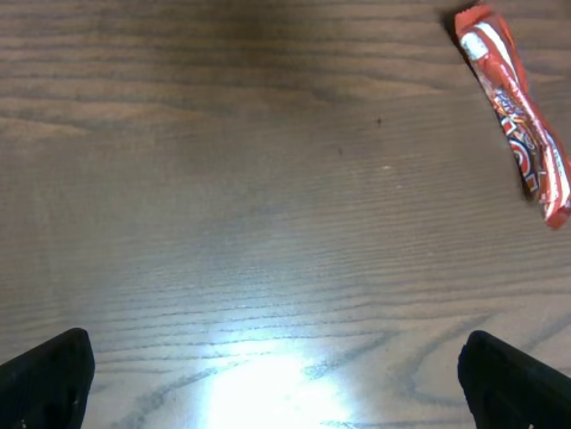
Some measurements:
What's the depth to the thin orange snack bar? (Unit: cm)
31.1
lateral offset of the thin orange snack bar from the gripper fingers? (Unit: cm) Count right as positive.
22.3
